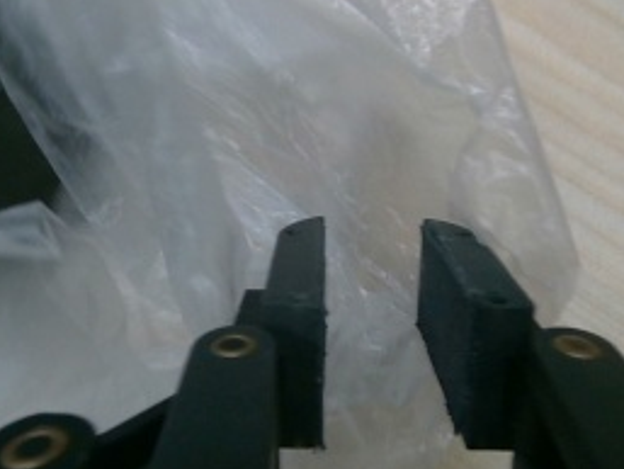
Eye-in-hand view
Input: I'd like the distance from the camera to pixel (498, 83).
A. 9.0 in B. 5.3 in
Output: B. 5.3 in
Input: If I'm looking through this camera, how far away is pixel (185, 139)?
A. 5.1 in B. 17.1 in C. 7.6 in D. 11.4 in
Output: A. 5.1 in
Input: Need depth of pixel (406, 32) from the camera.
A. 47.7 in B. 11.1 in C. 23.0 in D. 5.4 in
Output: D. 5.4 in
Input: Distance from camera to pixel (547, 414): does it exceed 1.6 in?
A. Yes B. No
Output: A. Yes
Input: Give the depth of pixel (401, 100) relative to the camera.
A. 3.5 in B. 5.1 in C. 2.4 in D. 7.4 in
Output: B. 5.1 in
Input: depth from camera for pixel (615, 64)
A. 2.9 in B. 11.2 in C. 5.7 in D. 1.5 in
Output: C. 5.7 in
